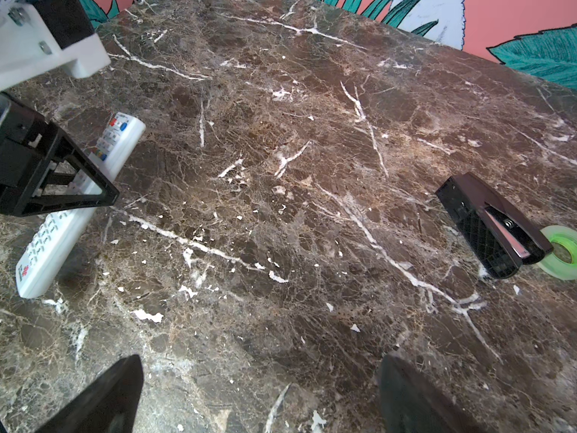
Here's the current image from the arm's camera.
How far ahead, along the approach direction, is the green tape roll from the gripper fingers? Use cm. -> 14.3
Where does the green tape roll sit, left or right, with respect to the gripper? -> right
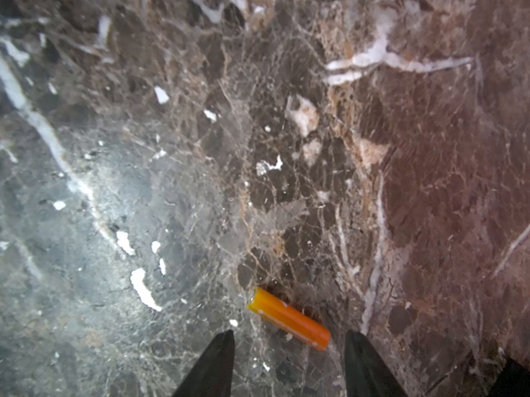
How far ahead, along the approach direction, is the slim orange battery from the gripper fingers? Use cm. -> 2.0
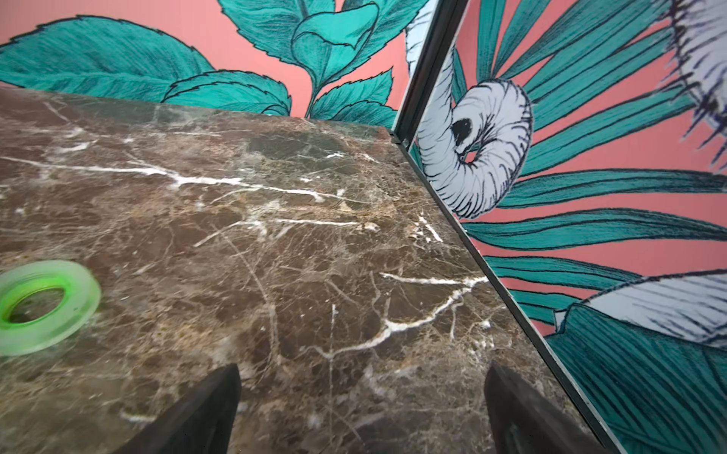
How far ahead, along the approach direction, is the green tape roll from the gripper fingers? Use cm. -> 6.8
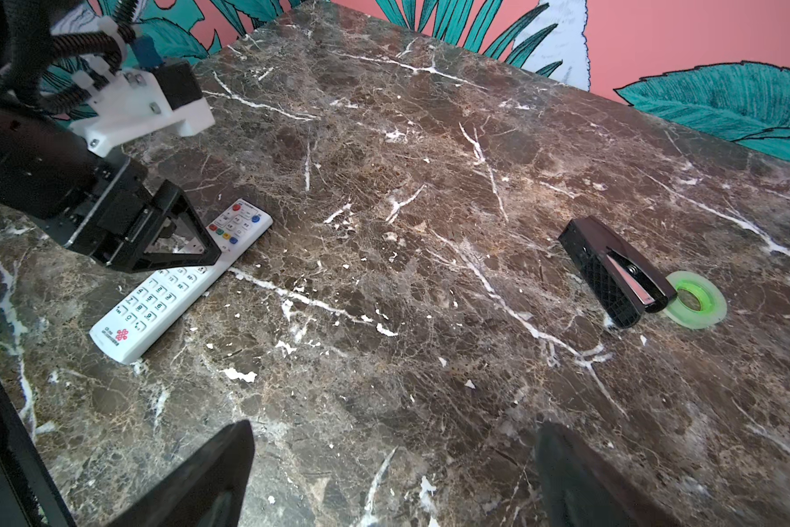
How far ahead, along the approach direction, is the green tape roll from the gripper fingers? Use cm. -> 18.4
